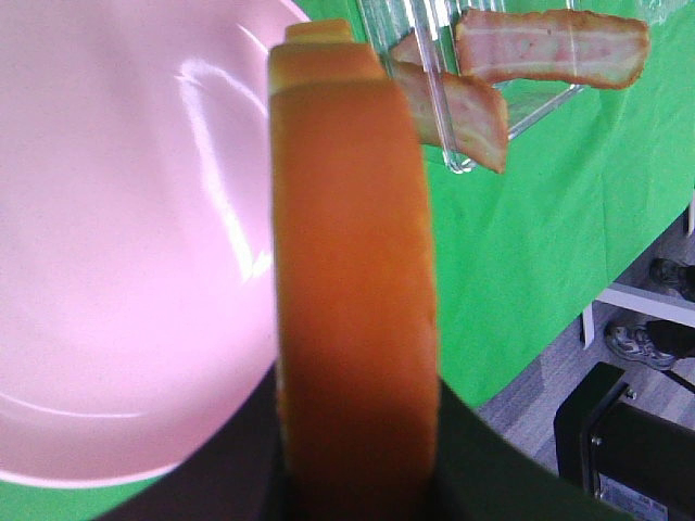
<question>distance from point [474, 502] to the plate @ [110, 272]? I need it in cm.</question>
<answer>It comes to 19.2 centimetres.</answer>
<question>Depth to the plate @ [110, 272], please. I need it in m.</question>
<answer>About 0.218 metres from the camera.</answer>
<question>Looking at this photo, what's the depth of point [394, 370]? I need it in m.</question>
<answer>Close to 0.066 metres.</answer>
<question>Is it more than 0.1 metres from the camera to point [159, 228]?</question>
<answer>yes</answer>
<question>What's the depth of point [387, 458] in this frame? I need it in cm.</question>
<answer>6.8 centimetres from the camera.</answer>
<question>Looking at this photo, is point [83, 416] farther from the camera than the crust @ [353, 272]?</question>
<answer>yes</answer>
